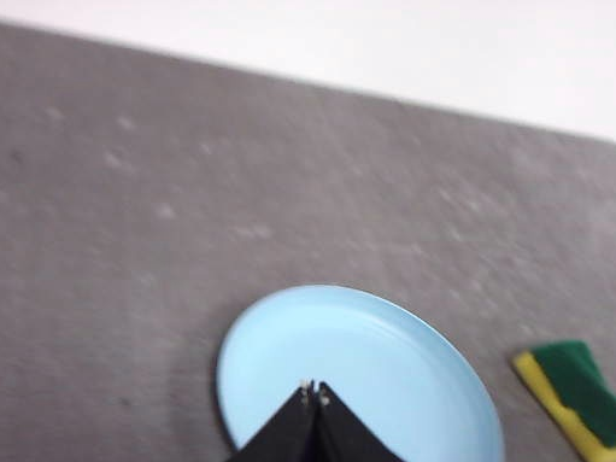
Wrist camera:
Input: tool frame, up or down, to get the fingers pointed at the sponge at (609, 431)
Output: Down
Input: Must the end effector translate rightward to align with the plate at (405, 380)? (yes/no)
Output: Yes
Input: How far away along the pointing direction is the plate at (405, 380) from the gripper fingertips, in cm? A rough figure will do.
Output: About 26 cm
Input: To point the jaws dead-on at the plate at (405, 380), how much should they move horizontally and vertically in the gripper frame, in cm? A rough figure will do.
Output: Right: 7 cm / down: 14 cm
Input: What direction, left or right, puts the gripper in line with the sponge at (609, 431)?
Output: Right
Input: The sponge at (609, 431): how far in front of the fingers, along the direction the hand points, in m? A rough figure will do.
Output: About 0.25 m
